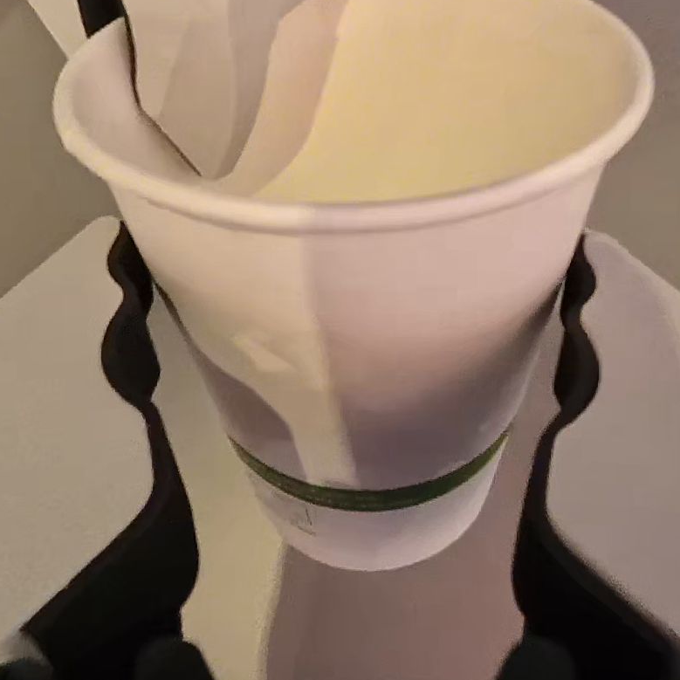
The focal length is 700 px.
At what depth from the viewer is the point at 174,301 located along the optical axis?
0.111 metres

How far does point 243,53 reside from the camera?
114mm

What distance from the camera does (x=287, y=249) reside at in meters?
0.084

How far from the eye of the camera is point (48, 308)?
100mm

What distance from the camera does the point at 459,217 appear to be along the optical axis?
79 millimetres

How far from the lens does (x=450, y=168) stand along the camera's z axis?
142 mm

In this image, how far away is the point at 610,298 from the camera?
103 mm
